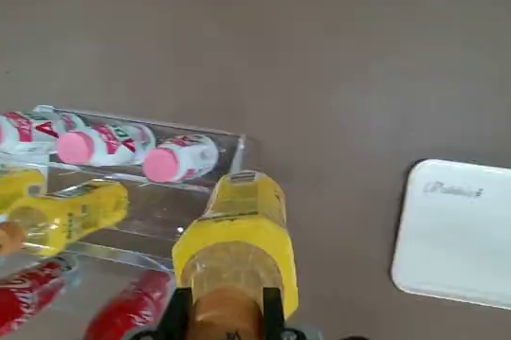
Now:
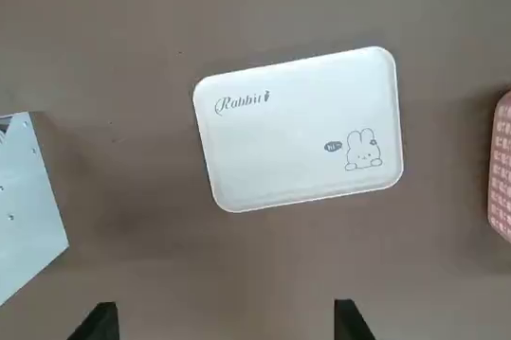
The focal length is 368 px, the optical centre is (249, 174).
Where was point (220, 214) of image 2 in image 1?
[388, 288]
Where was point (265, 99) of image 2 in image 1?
[476, 196]
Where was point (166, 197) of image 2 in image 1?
[342, 254]
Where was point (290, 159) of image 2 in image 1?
[478, 259]
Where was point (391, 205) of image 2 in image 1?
out of view
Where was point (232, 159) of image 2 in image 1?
[422, 240]
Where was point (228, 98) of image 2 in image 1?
[440, 184]
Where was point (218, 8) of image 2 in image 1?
[463, 102]
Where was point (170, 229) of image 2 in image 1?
[333, 286]
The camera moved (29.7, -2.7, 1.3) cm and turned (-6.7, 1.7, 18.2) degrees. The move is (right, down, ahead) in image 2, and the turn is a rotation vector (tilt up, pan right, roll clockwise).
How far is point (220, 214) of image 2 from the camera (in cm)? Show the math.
Match in image 1: (388, 288)
Lens distortion: small
With the camera's turn undone = (388, 288) rotated by (6.7, -1.7, -18.2) degrees = (394, 197)
Parallax in x = 394 − 220 = 174 px
Pixels from centre = 394 − 249 = 145 px
Depth = (focal length × move right − pixels from centre × move ahead) / parallax = (368 × 29.7 − 145 × 1.3) / 174 = (10929.6 − 188.5) / 174 = 10741.1 / 174 = 61.7 cm
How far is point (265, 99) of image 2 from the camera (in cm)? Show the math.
Match in image 1: (476, 196)
Lens distortion: small
With the camera's turn undone = (476, 196) rotated by (6.7, -1.7, -18.2) degrees = (453, 84)
Parallax in x = 453 − 265 = 188 px
Pixels from centre = 453 − 249 = 204 px
Depth = (focal length × move right − pixels from centre × move ahead) / parallax = (368 × 29.7 − 204 × 1.3) / 188 = (10929.6 − 265.2) / 188 = 10664.4 / 188 = 56.7 cm
